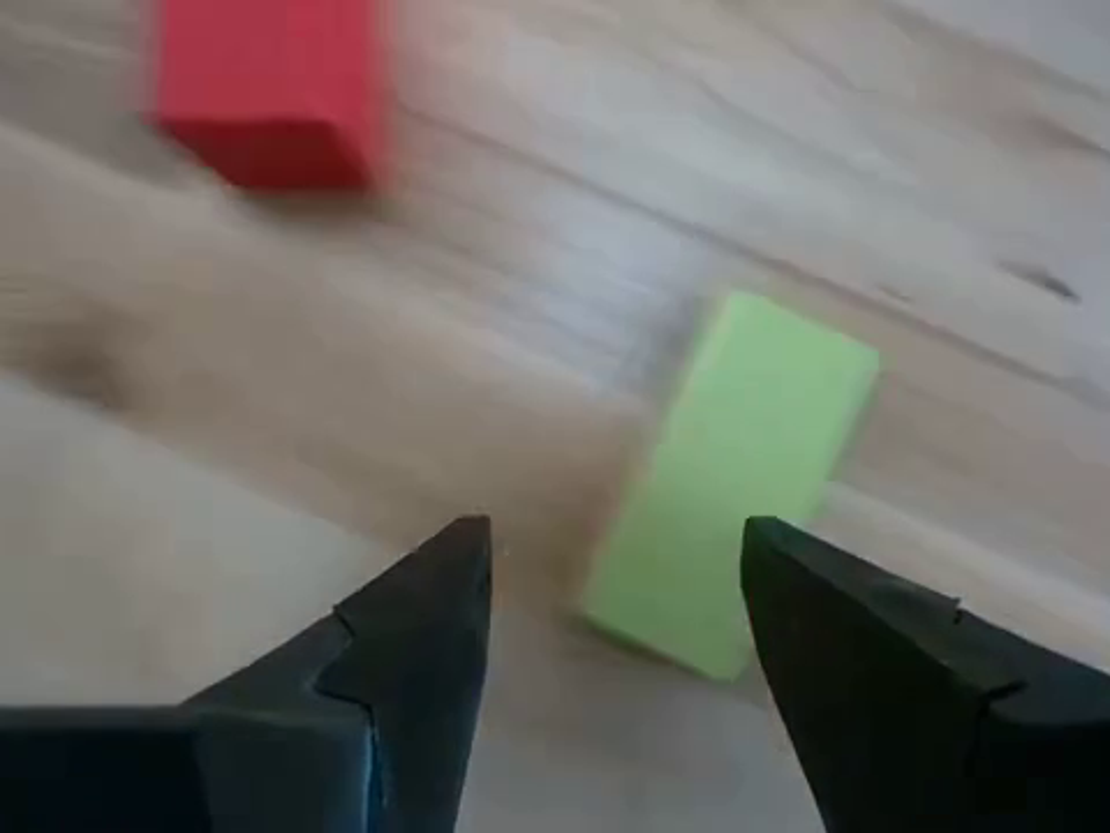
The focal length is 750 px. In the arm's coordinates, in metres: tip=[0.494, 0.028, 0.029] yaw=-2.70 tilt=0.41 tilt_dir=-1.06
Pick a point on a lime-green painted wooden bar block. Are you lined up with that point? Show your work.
Lime-green painted wooden bar block: pixel (729, 473)
Spot straight below the gripper: (619, 532)
Gap right in the image ≈ 0.019 m
Gap up in the image ≈ 0.011 m
Image right, in the arm's axes = (cos(yaw), sin(yaw)) = (cos(-2.70), sin(-2.70)) = (-0.904, -0.427)
Image up, in the arm's axes = (-sin(yaw), cos(yaw)) = (0.427, -0.904)
Move = gap right × image right + gap up × image up = 0.019 × (-0.904, -0.427) + 0.011 × (0.427, -0.904) = (-0.012, -0.018) m
New position = tip + move = (0.494, 0.028) + (-0.012, -0.018) = (0.482, 0.010) m
Length of the move = √((-0.012)² + (-0.018)²) = 0.022 m
Lined up (within 0.02 m)? 0.022 ≥ 0.02, so no
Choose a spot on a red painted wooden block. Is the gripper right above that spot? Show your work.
Red painted wooden block: pixel (269, 84)
Spot straight below the gripper: (619, 532)
Gap right in the image ≈ -0.053 m
Gap up in the image ≈ 0.068 m
Image right, in the arm's axes = (cos(yaw), sin(yaw)) = (cos(-2.70), sin(-2.70)) = (-0.904, -0.427)
Image up, in the arm's axes = (-sin(yaw), cos(yaw)) = (0.427, -0.904)
Move = gap right × image right + gap up × image up = -0.053 × (-0.904, -0.427) + 0.068 × (0.427, -0.904) = (0.077, -0.039) m
New position = tip + move = (0.494, 0.028) + (0.077, -0.039) = (0.571, -0.011) m
Length of the move = √(0.077² + (-0.039)²) = 0.086 m
Lined up (within 0.02 m)? 0.086 ≥ 0.02, so no
